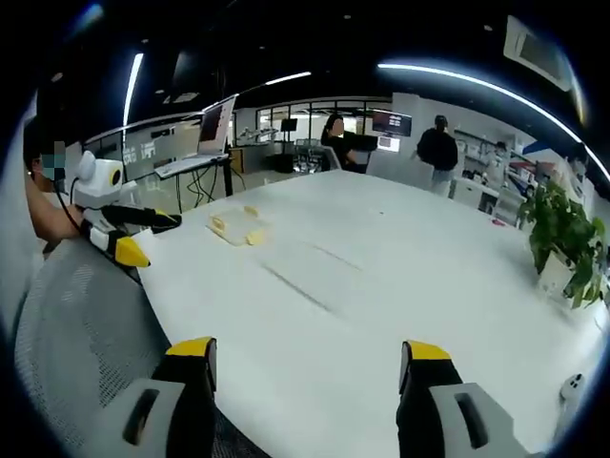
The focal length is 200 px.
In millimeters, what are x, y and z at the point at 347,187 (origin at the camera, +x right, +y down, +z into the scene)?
(168, -235, 796)

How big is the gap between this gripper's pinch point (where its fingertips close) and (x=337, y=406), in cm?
10.4

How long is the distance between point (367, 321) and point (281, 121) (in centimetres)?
511.9

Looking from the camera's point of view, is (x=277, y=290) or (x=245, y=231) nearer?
(x=277, y=290)

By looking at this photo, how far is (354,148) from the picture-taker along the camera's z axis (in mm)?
2066

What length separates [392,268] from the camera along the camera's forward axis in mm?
335

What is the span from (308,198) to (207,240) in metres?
0.361

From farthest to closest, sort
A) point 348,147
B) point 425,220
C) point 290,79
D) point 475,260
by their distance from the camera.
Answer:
1. point 290,79
2. point 348,147
3. point 425,220
4. point 475,260

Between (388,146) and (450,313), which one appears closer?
(450,313)

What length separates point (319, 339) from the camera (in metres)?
0.219

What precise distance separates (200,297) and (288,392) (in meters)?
0.190

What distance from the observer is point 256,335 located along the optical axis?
221 mm

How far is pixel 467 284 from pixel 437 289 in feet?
0.274

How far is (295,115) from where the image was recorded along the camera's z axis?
4771mm

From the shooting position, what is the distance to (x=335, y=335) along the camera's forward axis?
0.732 ft

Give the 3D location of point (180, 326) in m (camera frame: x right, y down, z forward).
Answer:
(-0.170, 0.111, 0.216)

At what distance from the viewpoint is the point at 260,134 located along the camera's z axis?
4.713 metres

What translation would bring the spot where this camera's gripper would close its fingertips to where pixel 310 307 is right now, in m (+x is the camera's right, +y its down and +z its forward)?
(-0.006, 0.030, 0.134)

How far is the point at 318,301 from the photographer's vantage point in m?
0.274

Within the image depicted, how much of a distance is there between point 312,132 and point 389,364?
5597mm

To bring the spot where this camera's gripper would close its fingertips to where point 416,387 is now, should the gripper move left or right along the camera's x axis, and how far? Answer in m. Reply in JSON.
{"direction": "right", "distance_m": 0.031}

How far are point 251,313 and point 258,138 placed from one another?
18.237 ft

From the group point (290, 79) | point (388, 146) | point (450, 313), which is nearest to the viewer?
point (450, 313)

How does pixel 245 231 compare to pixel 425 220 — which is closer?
pixel 245 231

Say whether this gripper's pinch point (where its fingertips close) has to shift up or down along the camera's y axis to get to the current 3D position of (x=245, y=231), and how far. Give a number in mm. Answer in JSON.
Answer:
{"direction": "up", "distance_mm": 85}

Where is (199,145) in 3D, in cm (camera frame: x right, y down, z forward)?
(-50.7, -46.9, 77.3)

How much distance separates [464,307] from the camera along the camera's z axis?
240 millimetres
